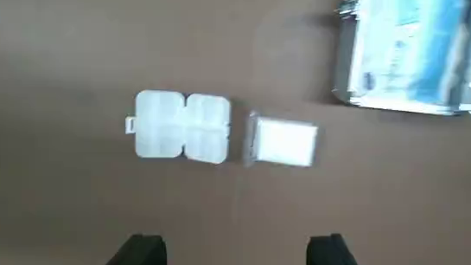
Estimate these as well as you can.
Which side of the lumpy white triangular bandage, right or left from the camera's view, can a gripper come in from sideways with no risk of bumping the silver medical kit?

left

Which way should the camera pan to bring the silver medical kit to the middle of the frame: left or right?

right

If rows were numbered upward starting from the bottom edge, which of the silver medical kit or the lumpy white triangular bandage would be in a lower-numbered row?

the lumpy white triangular bandage

